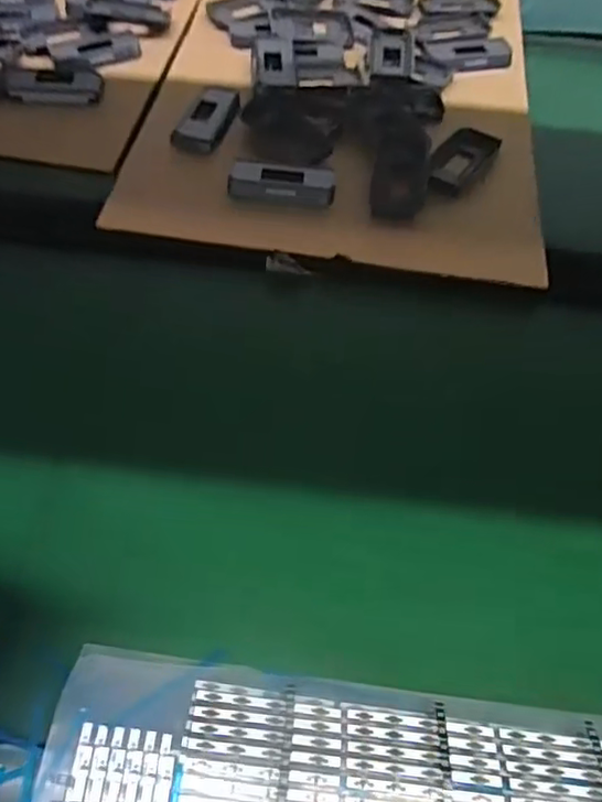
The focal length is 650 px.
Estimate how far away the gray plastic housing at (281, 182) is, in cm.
46.2
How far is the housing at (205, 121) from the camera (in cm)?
50.8
